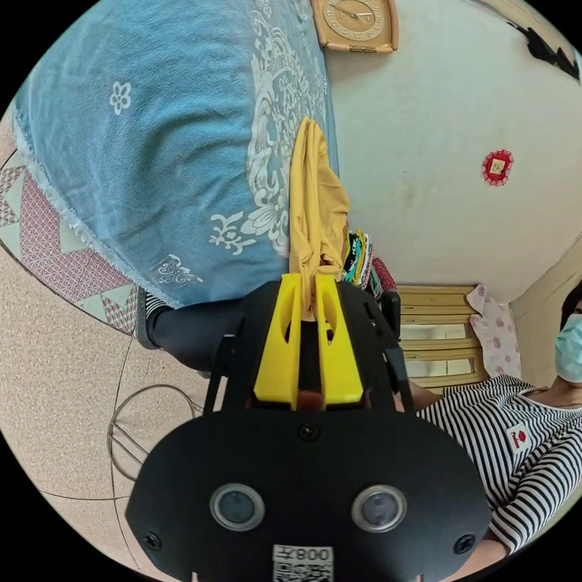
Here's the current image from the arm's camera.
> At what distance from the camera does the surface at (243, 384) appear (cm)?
6.7 cm.
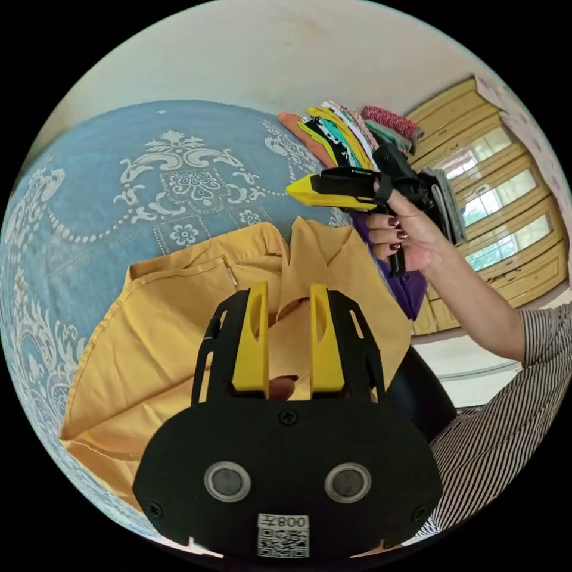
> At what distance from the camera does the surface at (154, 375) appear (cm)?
12.0 cm.
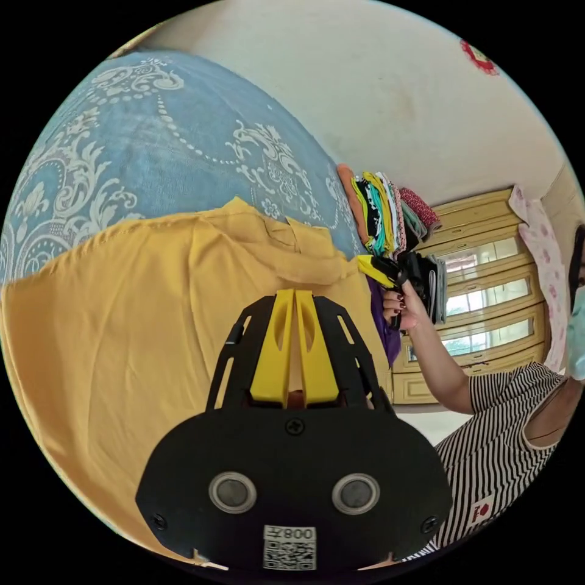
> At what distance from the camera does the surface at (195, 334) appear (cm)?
11.7 cm.
